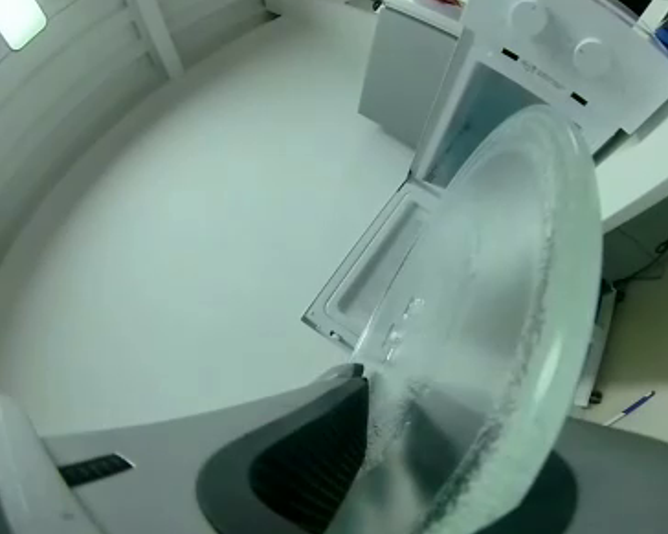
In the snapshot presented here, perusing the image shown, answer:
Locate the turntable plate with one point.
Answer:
[487,333]

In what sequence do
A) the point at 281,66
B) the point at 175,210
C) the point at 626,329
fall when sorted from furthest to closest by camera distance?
the point at 281,66 > the point at 175,210 > the point at 626,329

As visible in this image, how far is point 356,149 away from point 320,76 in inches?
24.96

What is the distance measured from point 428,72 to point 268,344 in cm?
115.5

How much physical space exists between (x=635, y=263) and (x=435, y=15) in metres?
1.31

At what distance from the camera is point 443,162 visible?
56.9cm

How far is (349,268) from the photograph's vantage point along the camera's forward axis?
20.01 inches

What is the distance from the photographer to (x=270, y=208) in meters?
1.18

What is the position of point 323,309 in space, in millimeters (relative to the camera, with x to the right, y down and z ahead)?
(-19, 74, 492)

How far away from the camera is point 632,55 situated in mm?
122

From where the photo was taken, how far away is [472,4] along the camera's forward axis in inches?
7.99

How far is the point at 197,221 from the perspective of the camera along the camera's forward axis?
3.906ft

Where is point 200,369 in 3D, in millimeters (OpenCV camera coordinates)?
(-501, 378, 1005)

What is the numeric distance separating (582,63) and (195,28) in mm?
2304

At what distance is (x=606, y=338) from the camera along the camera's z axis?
0.81m

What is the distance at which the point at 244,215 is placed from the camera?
1.18 m

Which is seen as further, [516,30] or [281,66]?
[281,66]

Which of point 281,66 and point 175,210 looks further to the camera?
point 281,66
